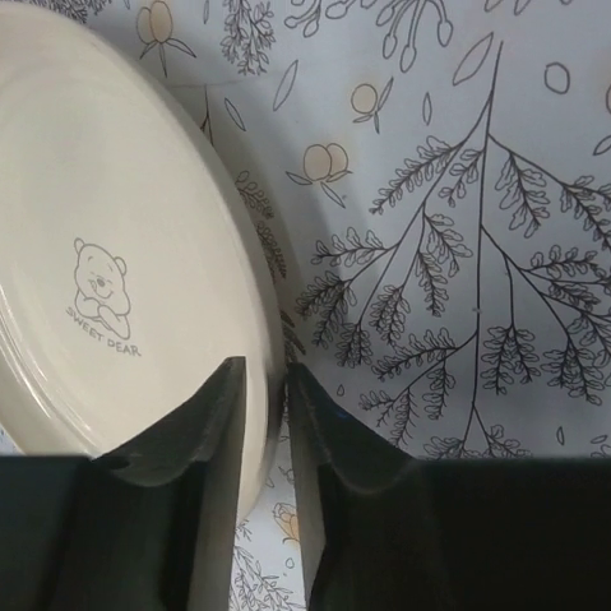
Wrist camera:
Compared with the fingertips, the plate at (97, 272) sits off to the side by seven centimetres to the left.
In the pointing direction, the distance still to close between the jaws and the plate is five centimetres.
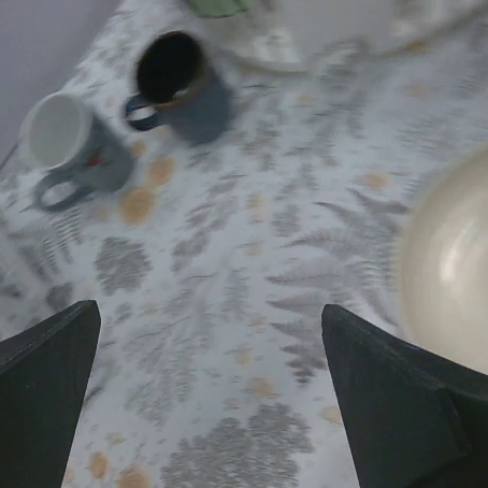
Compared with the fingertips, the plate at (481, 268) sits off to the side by eighteen centimetres to the right.
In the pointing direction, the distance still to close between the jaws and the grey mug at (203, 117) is twenty-three centimetres.
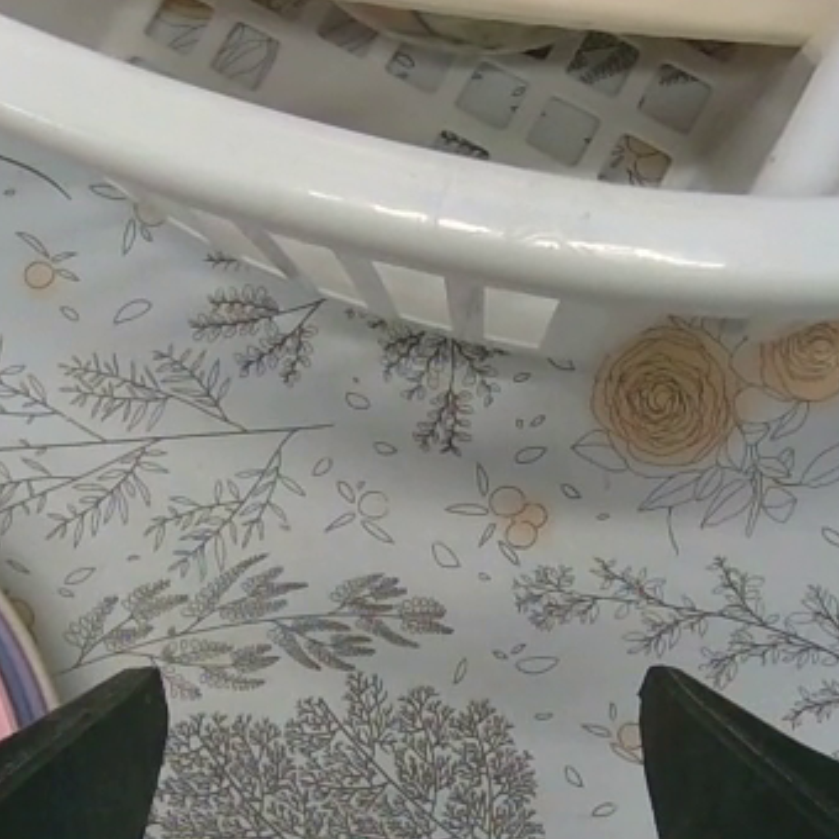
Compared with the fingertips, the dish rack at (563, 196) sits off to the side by two centimetres to the right.
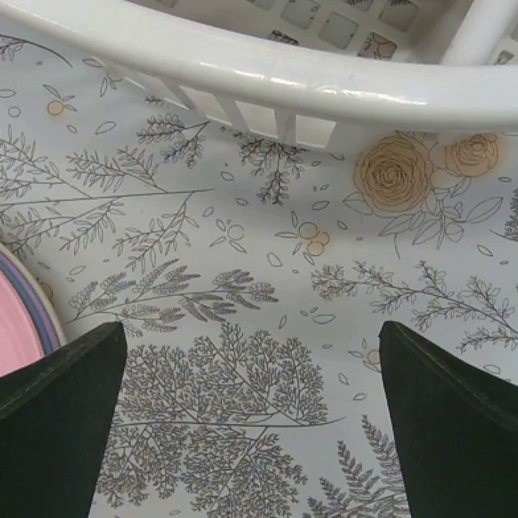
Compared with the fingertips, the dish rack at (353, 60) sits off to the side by two centimetres to the right.
